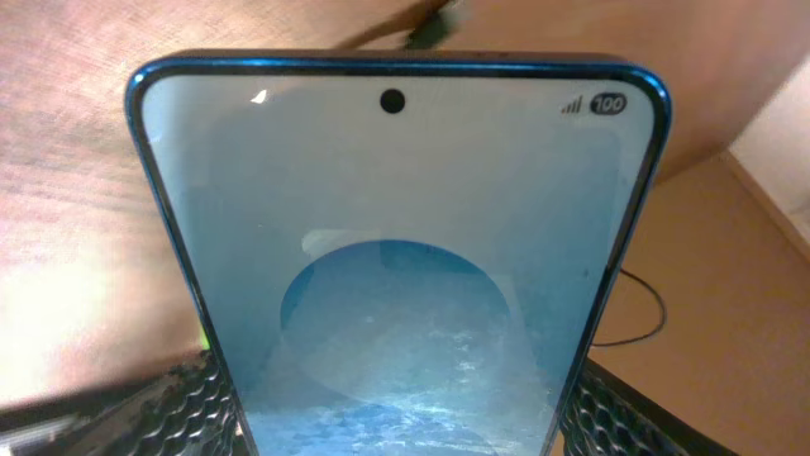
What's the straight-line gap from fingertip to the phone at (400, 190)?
5.2 centimetres
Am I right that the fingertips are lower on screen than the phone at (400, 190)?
yes
